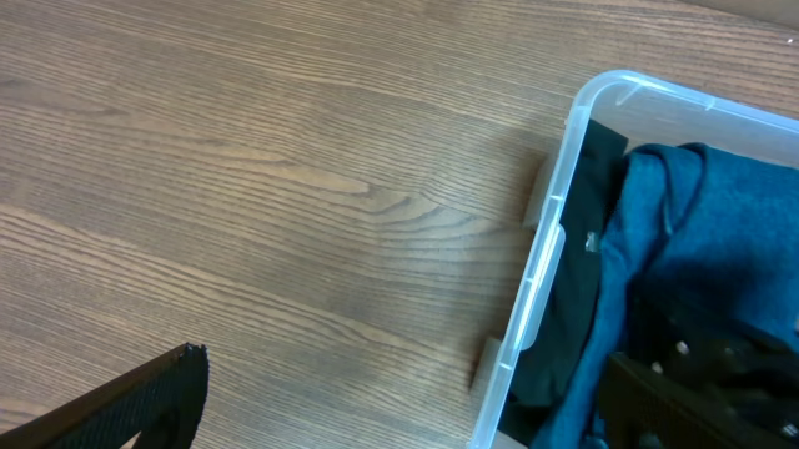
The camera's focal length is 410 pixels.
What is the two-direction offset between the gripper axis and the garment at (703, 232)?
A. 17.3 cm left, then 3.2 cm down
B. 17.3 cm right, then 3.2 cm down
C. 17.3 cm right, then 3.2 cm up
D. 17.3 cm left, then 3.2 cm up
B.
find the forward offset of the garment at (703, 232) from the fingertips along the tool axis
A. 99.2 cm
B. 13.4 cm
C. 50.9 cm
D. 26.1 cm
B.
